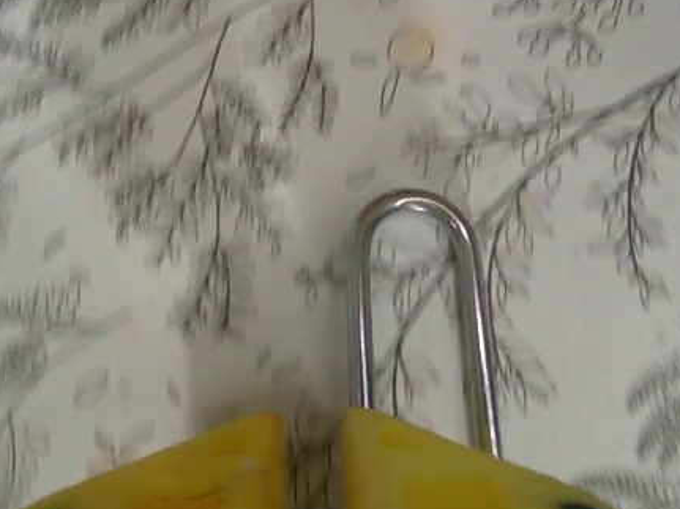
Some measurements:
The forward offset of the little brass padlock near (363, 312) from the gripper's fingertips along the gripper's axis is 2 centimeters.
The lateral shift required before the jaws line up with the little brass padlock near (363, 312) is 1 centimeter to the right.
